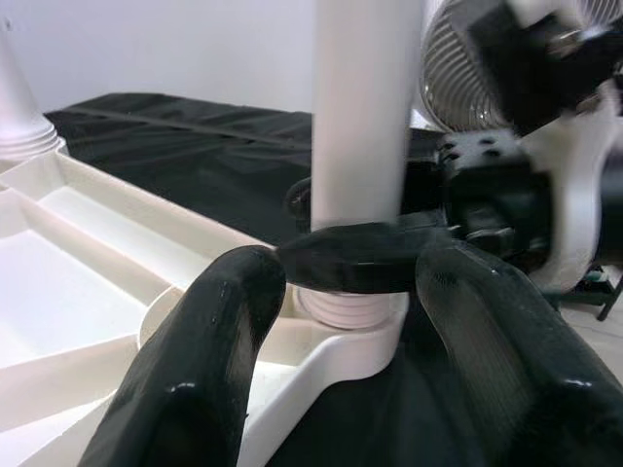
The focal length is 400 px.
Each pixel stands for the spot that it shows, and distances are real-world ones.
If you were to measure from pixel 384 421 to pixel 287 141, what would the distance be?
13.98 inches

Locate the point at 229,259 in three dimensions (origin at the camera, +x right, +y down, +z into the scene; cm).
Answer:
(-1.9, 0.6, 8.9)

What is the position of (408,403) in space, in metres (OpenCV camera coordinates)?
(0.045, 0.081, 0.186)

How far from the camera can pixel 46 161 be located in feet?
1.081

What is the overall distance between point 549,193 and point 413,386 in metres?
0.113

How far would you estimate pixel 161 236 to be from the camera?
0.276 m

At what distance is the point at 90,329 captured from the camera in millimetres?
210

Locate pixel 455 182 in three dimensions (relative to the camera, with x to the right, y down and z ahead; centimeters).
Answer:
(5.1, -1.8, 14.3)

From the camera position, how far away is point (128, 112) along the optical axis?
1.908ft

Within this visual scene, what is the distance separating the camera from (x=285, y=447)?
0.167 m

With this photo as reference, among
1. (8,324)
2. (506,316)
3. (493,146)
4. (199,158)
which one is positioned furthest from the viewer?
(199,158)

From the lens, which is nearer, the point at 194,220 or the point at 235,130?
the point at 194,220

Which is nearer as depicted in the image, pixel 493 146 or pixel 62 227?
pixel 493 146

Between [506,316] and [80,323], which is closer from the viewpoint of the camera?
[506,316]

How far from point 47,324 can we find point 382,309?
18.1 centimetres

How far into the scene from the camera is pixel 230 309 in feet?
0.222

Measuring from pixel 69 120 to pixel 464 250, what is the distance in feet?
2.040

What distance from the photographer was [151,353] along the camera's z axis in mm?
61

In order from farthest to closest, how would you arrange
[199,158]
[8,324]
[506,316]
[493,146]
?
[199,158], [8,324], [493,146], [506,316]

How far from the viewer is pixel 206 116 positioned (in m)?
0.565

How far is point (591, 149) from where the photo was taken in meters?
0.117

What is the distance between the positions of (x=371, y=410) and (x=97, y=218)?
0.801 ft
